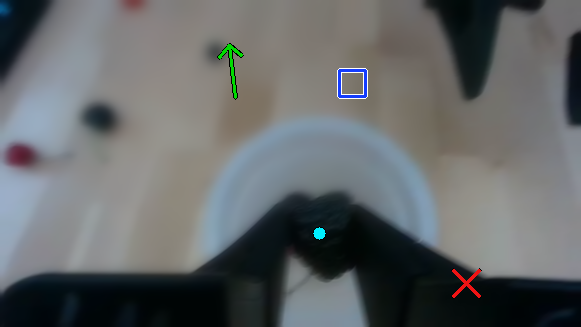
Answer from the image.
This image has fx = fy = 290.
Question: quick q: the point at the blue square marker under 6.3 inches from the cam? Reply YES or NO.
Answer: NO.

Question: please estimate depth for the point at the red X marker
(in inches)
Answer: 1.7 inches.

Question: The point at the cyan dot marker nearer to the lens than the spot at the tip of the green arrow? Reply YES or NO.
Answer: YES.

